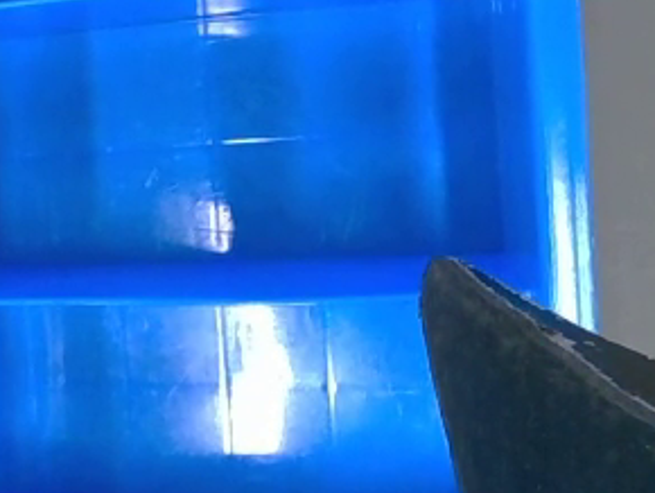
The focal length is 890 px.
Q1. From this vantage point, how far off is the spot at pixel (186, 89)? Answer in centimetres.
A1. 28.3 cm

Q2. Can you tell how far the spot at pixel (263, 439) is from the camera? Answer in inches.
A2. 11.7 in

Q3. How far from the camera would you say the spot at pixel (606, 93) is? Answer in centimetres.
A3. 27.6 cm

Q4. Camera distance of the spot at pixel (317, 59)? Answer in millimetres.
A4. 278 mm

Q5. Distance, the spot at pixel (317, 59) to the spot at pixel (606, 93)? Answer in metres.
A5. 0.086 m

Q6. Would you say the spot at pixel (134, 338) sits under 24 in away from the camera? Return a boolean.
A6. true

